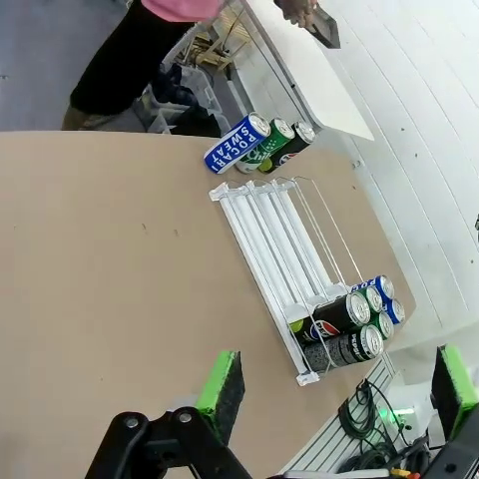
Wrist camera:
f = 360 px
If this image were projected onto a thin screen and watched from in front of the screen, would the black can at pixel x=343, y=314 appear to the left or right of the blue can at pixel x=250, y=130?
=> Right.
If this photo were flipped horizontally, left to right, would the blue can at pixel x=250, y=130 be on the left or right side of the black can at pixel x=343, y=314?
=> Right.
